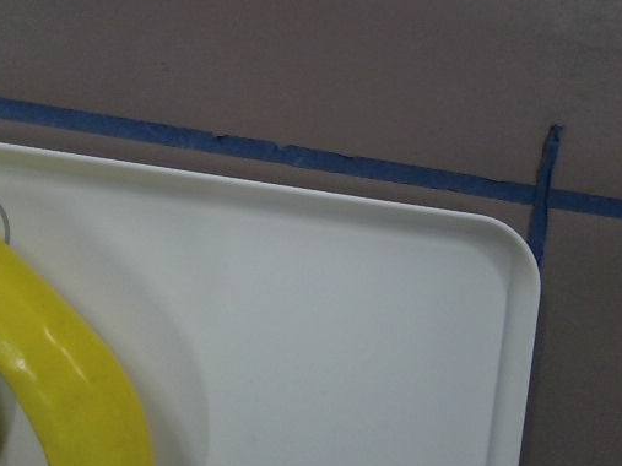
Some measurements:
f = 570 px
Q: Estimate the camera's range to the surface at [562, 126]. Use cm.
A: 29.6 cm
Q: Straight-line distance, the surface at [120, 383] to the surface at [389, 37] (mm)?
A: 207 mm
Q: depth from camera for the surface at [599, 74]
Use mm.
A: 301 mm
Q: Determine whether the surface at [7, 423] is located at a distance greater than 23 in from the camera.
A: no
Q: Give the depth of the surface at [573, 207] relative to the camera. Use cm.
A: 29.4 cm
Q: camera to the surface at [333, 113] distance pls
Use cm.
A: 28.4 cm
